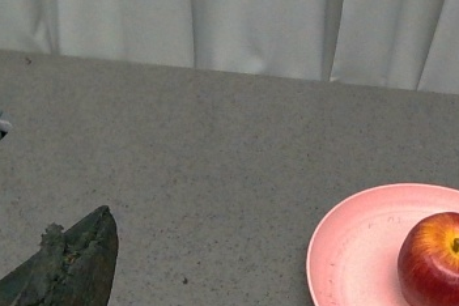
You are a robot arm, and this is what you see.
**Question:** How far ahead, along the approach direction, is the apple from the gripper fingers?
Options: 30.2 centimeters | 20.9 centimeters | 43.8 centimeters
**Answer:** 20.9 centimeters

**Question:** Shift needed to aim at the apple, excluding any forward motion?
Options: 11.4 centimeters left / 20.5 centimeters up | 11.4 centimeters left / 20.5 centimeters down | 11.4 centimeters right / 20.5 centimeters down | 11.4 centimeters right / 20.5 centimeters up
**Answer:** 11.4 centimeters right / 20.5 centimeters down

